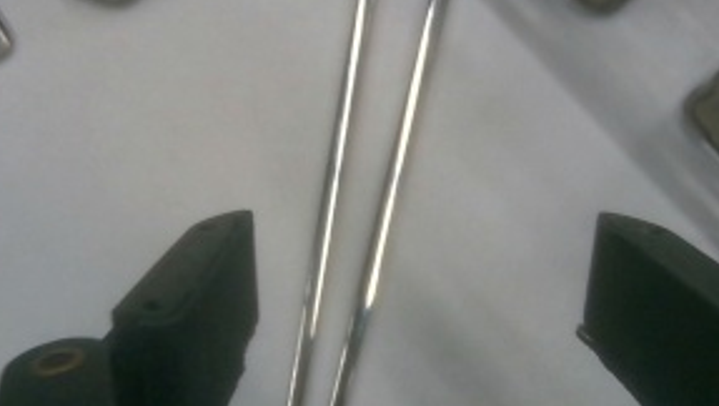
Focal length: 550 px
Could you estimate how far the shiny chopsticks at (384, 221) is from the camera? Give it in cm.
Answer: 16.8 centimetres
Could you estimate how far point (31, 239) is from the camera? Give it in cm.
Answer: 16.5 centimetres
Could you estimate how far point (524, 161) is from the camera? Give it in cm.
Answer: 17.3 centimetres
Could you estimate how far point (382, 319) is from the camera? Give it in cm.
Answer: 16.0 centimetres
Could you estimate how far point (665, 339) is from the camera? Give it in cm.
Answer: 7.7 centimetres
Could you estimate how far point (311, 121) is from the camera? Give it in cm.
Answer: 17.6 centimetres
